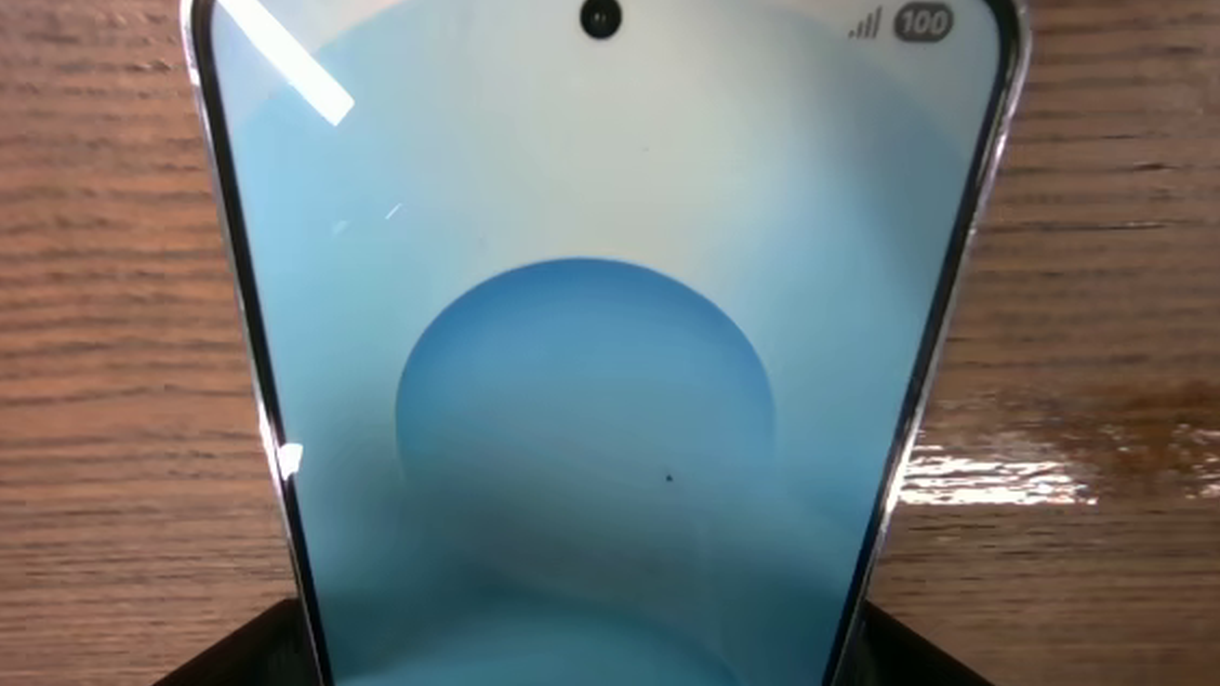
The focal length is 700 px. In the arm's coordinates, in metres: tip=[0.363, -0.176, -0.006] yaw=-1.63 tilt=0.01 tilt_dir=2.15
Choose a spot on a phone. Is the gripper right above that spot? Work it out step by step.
Phone: at (602, 208)
Where the gripper would land: (573, 635)
Offset right in the image ≈ 0.002 m
Offset up in the image ≈ 0.059 m
Image right, in the arm's axes = (cos(yaw), sin(yaw)) = (cos(-1.63), sin(-1.63)) = (-0.059, -0.998)
Image up, in the arm's axes = (-sin(yaw), cos(yaw)) = (0.998, -0.059)
Move = offset right · image right + offset up · image up = 0.002 · (-0.059, -0.998) + 0.059 · (0.998, -0.059) = (0.059, -0.005) m
Target = tip + move = (0.363, -0.176) + (0.059, -0.005) = (0.422, -0.181) m
Distance to move = √(0.059² + (-0.005)²) = 0.059 m
Lined up (within 0.02 m)? 0.059 ≥ 0.02, so no
